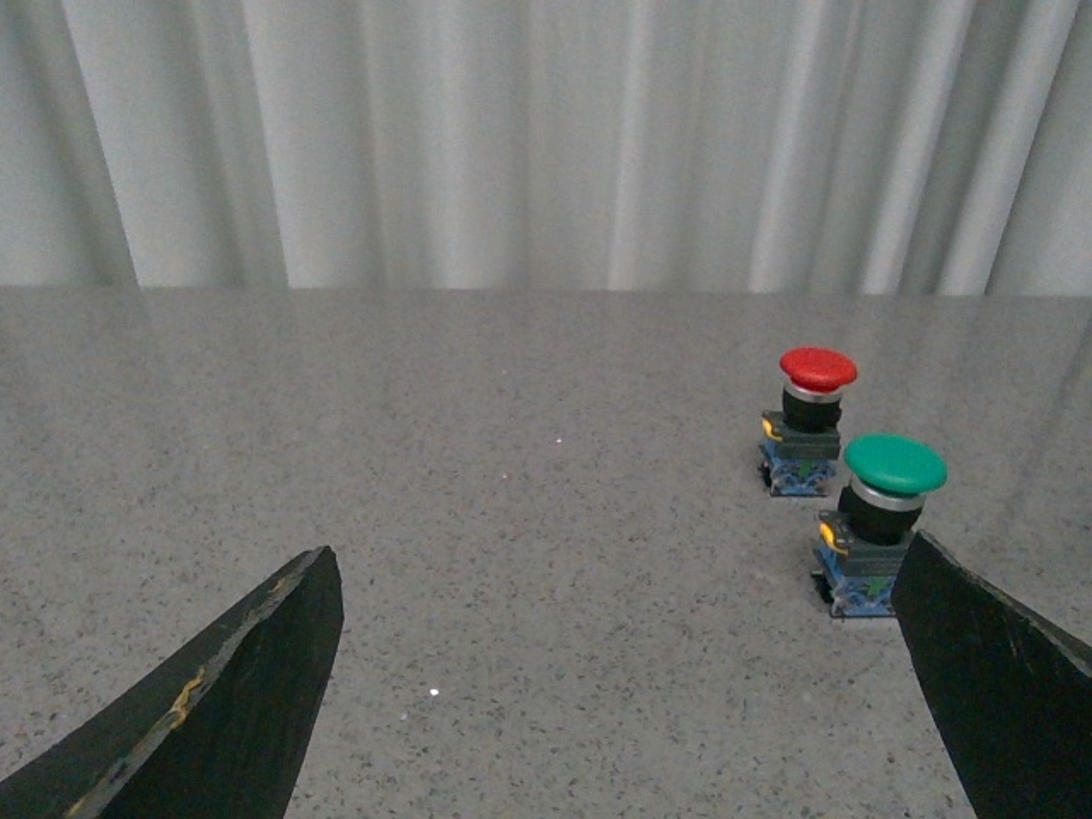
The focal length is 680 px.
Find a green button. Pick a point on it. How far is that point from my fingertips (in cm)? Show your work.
Where the fingertips would meet: at (605, 563), depth ≈ 10.2 cm
Green button: at (891, 468), depth ≈ 26.8 cm
Ahead = object depth - fingertip depth = 26.8 - 10.2 = 16.6 cm
Right of the fingertips ≈ 12.8 cm
Down from the fingertips ≈ -0.2 cm
Distance = √(ahead² + right² + down²) = √(16.6² + 12.8² + (-0.2)²) = 21.0 cm
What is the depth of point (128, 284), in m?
0.701
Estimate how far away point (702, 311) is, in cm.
63.4
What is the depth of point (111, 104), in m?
0.587
